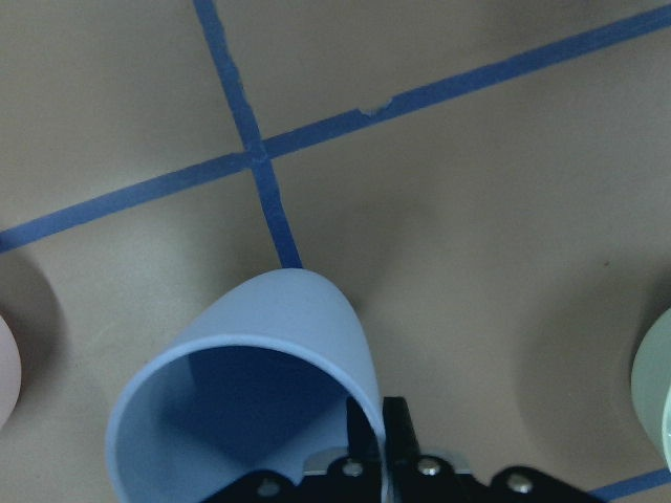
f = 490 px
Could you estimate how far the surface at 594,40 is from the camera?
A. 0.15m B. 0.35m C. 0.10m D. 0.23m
D. 0.23m
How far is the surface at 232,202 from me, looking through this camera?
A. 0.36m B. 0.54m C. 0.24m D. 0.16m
C. 0.24m
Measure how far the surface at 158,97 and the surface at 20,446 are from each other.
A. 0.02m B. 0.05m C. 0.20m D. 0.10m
C. 0.20m
